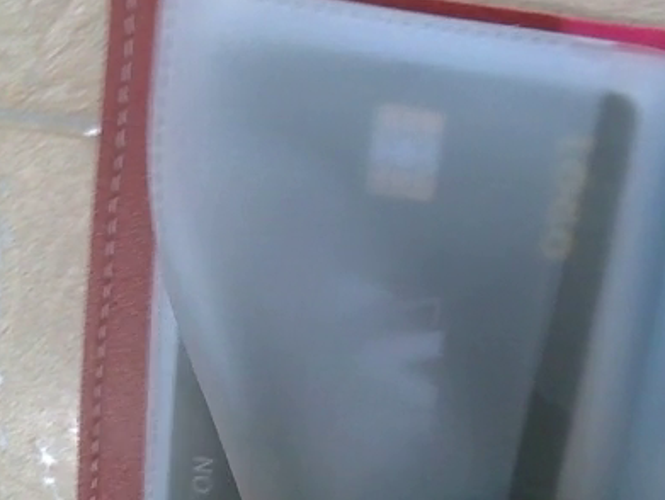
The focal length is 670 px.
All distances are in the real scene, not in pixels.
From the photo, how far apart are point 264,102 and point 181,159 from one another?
13mm

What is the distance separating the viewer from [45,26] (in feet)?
0.334

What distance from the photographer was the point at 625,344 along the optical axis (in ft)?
0.276

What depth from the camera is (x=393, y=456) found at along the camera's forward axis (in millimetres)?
86

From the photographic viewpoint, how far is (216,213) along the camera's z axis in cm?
8.7

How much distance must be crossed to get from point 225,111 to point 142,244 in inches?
1.00

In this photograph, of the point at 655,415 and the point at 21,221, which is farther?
the point at 21,221

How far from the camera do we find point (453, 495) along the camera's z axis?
3.44 inches

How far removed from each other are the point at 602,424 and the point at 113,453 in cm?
7.2

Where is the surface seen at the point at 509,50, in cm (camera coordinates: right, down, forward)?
(2.2, -2.5, 8.3)

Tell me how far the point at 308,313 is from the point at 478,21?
44 millimetres

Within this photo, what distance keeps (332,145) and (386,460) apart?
0.135 feet

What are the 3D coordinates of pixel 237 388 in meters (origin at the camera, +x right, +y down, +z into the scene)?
(-0.012, 0.018, 0.088)

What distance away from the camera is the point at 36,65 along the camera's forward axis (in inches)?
4.04

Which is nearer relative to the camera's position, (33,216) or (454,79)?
(454,79)

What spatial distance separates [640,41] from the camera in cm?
8.4

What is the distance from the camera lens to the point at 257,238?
86mm

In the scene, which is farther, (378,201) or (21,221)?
(21,221)

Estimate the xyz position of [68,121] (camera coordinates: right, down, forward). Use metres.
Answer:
(-0.038, -0.019, 0.102)

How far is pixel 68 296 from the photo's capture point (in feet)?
0.342

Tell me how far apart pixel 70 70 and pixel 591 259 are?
0.078 metres
